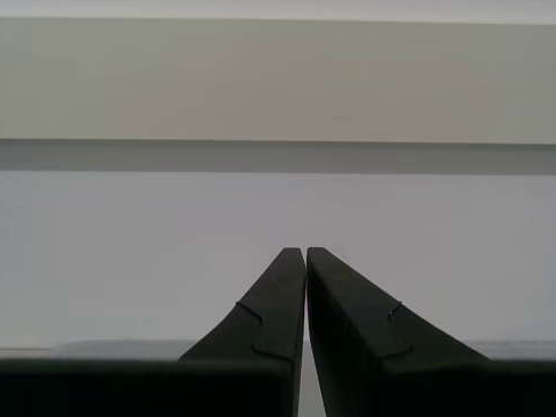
ok so point (350,76) and point (448,205), which one is further away from the camera in this shot
Tell me briefly.
Answer: Point (448,205) sits farther back.
Does the gap between the lens and point (531,49) exceed 30 cm? Write 1 for yes and 0 for no.
Answer: 1
Given point (64,332) and point (259,150), return the one farther from the camera. Tell me briefly.
Answer: Point (64,332), it's more distant.
What depth does the camera see point (157,317) at, in centimeters? Round it. Tell me briefly.
Answer: It's 56 cm away.
Depth estimate for point (401,198), please. [centimeters] Round it. Tell me briefly.
Answer: I'd say 51 cm.
Using depth, how far is point (350,76) from point (448,205), in centimeters? Round it. Tell me briefly.
Answer: I get 21 cm.
